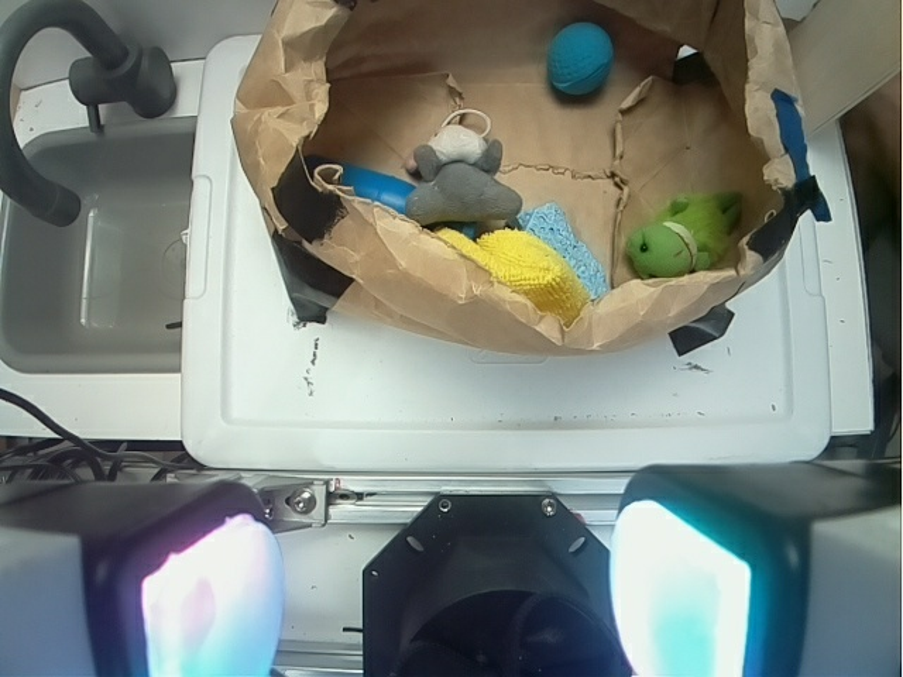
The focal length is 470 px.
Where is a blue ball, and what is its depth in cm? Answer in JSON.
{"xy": [580, 59], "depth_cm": 26.4}
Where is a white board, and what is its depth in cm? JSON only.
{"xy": [493, 404], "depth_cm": 27.9}
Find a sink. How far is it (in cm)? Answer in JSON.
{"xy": [91, 253], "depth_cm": 36.9}
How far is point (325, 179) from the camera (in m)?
0.172
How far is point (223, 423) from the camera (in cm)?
28.3
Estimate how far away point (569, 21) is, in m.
0.280
